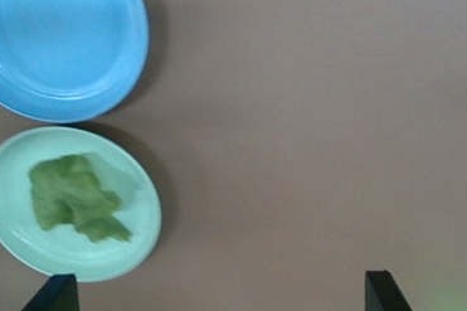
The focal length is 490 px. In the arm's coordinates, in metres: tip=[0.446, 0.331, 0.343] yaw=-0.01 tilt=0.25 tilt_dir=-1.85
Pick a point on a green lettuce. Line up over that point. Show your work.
Green lettuce: pixel (69, 194)
Where the gripper would land: (264, 42)
Gap right in the image ≈ -0.205 m
Gap up in the image ≈ -0.158 m
Image right, in the arm's axes = (cos(yaw), sin(yaw)) = (cos(-0.01), sin(-0.01)) = (1.000, -0.010)
Image up, in the arm's axes = (-sin(yaw), cos(yaw)) = (0.010, 1.000)
Move = gap right × image right + gap up × image up = -0.205 × (1.000, -0.010) + (-0.158) × (0.010, 1.000) = (-0.207, -0.156) m
New position = tip + move = (0.446, 0.331) + (-0.207, -0.156) = (0.239, 0.175) m
Length of the move = √((-0.207)² + (-0.156)²) = 0.259 m
Lined up already (within 0.02 m)? 0.259 ≥ 0.02, so no
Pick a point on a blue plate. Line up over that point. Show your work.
Blue plate: pixel (44, 14)
Where the gripper would land: (264, 42)
Gap right in the image ≈ -0.216 m
Gap up in the image ≈ 0.030 m
Image right, in the arm's axes = (cos(yaw), sin(yaw)) = (cos(-0.01), sin(-0.01)) = (1.000, -0.010)
Image up, in the arm's axes = (-sin(yaw), cos(yaw)) = (0.010, 1.000)
Move = gap right × image right + gap up × image up = -0.216 × (1.000, -0.010) + 0.030 × (0.010, 1.000) = (-0.216, 0.032) m
New position = tip + move = (0.446, 0.331) + (-0.216, 0.032) = (0.230, 0.363) m
Length of the move = √((-0.216)² + 0.032²) = 0.218 m
Lined up already (within 0.02 m)? 0.218 ≥ 0.02, so no
